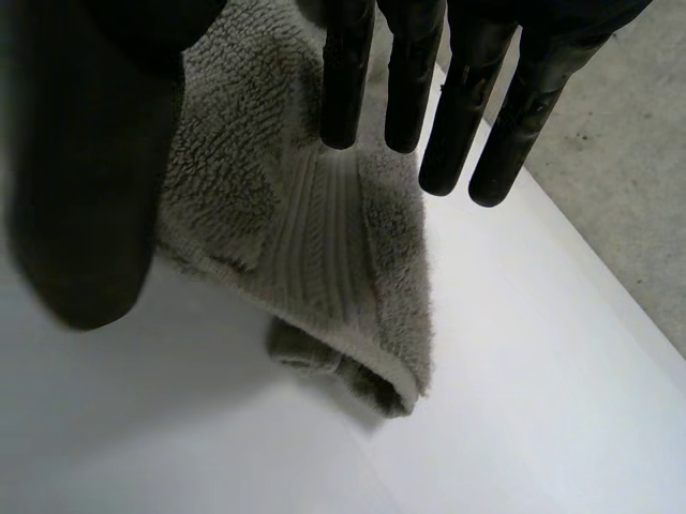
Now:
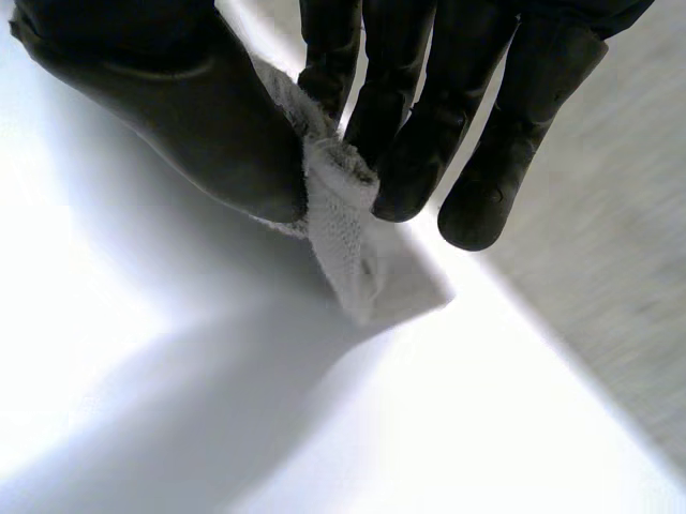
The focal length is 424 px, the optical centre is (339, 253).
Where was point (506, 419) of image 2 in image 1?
[594, 345]
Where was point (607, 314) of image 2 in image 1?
[681, 257]
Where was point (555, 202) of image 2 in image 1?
[639, 143]
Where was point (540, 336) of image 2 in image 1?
[609, 278]
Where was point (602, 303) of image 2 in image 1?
[677, 247]
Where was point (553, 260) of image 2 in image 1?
[629, 203]
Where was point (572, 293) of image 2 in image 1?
[646, 237]
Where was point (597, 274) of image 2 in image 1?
[675, 217]
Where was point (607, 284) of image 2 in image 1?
[685, 227]
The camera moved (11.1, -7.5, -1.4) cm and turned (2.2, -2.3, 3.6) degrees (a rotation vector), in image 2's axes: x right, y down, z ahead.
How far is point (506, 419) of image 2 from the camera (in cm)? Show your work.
Same point in image 1: (594, 345)
Lens distortion: small
With the camera's turn undone = (594, 345) rotated by (-2.2, 2.3, -3.6) degrees = (626, 347)
Shift in x = 626 - 506 = 120 px
Pixels from centre = 626 - 339 = 287 px
Depth = (focal length × move right - pixels from centre × move ahead) / shift = (424 × 11.1 - 287 × (-1.4)) / 120 = (4706.4 - (-401.8)) / 120 = 5108.2 / 120 = 42.6 cm
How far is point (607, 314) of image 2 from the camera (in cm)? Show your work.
Same point in image 1: (681, 257)
Lens distortion: small
With the camera's turn undone = (681, 257) rotated by (-2.2, 2.3, -3.6) degrees = (710, 251)
Shift in x = 710 - 607 = 103 px
Pixels from centre = 710 - 339 = 371 px
Depth = (focal length × move right - pixels from centre × move ahead) / shift = (424 × 11.1 - 371 × (-1.4)) / 103 = (4706.4 - (-519.4)) / 103 = 5225.8 / 103 = 50.7 cm
